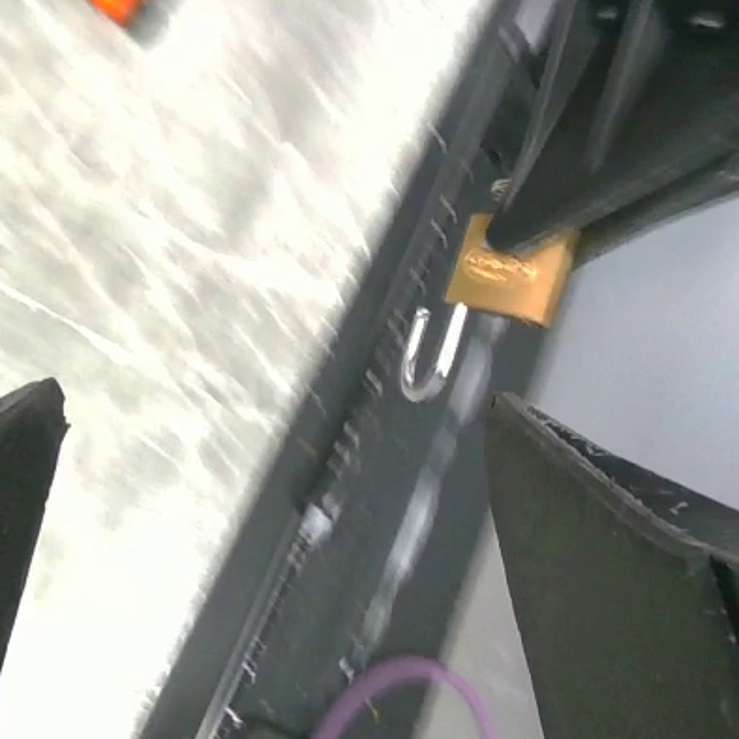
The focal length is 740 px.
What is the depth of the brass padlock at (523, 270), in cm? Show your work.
Physical size ≈ 3.2 cm
Edge pixels: (460, 255), (564, 280)
Apparent size = √((564 - 460)² + (280 - 255)²) = 107 px
Distance from the camera = focal length · physical size / apparent size = 740 · 3.2 / 107 = 22.1 cm
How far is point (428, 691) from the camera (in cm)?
45.1
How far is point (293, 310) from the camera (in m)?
0.48
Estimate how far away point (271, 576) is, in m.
0.44
